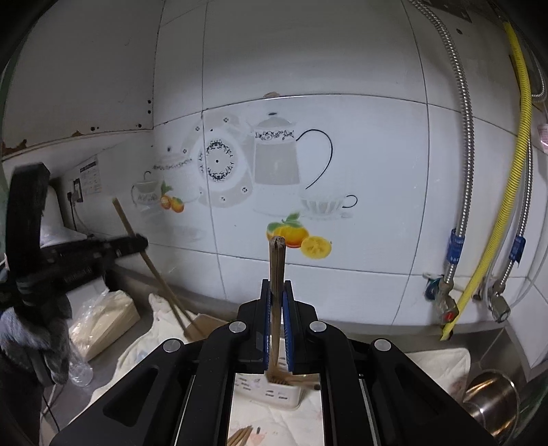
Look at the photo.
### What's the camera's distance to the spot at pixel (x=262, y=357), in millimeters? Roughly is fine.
67 millimetres

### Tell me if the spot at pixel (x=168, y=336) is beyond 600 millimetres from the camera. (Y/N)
N

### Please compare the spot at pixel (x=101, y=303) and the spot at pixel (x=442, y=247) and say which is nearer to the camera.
the spot at pixel (x=442, y=247)

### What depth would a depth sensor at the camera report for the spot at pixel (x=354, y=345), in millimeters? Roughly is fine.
70 millimetres

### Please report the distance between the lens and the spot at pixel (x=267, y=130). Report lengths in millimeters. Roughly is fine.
266 millimetres

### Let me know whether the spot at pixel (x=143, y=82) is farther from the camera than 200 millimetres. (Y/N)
Y

